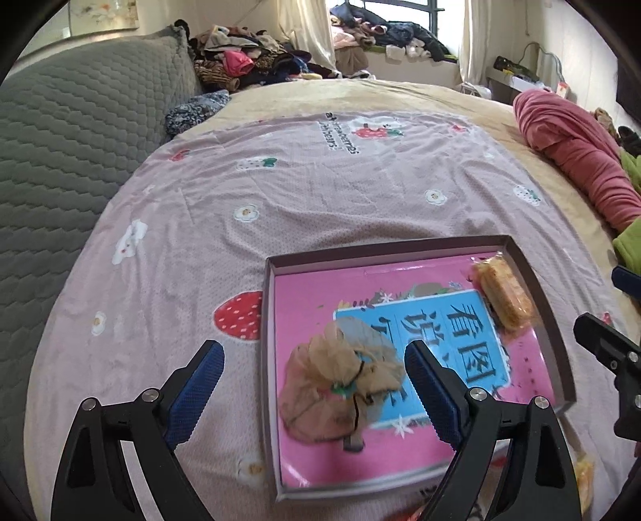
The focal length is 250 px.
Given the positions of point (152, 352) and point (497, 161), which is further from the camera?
point (497, 161)

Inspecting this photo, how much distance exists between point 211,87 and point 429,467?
165.4cm

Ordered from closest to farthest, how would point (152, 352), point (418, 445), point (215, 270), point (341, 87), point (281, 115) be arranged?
point (418, 445) → point (152, 352) → point (215, 270) → point (281, 115) → point (341, 87)

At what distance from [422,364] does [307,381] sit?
106 mm

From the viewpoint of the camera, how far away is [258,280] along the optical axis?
10.56 inches

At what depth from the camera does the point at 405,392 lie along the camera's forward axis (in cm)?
18.8

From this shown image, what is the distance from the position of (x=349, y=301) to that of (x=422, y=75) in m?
2.772

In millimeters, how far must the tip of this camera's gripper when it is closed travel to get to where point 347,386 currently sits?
57

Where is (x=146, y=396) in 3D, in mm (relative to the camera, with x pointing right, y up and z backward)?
(-60, -43, -65)

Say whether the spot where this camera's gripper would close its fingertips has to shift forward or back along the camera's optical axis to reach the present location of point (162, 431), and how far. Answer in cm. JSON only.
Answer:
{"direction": "back", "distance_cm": 7.7}

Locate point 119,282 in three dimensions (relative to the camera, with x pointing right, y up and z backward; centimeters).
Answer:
(-28.6, -1.1, -27.4)

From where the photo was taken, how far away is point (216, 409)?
188mm

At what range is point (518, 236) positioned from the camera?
10.76 inches

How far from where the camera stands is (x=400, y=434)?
167 millimetres

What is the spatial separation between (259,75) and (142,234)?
1372mm

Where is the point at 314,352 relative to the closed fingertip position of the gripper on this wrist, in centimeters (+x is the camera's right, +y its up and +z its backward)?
(-0.1, -2.0, -3.8)

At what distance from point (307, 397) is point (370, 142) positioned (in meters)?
0.462

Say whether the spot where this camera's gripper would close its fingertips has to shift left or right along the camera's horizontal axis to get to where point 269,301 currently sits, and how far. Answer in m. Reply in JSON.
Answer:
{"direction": "left", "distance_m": 0.045}

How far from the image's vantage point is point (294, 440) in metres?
0.171

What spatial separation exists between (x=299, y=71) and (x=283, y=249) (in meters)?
1.596

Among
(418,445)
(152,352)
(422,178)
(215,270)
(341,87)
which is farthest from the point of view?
(341,87)

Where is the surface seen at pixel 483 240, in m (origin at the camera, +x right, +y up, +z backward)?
(0.203, 0.042, -0.250)

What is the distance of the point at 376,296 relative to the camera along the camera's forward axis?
0.245 m

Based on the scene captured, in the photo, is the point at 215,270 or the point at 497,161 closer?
the point at 215,270

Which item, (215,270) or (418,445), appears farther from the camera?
(215,270)

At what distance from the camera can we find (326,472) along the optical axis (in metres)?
0.153

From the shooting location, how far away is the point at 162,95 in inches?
26.02
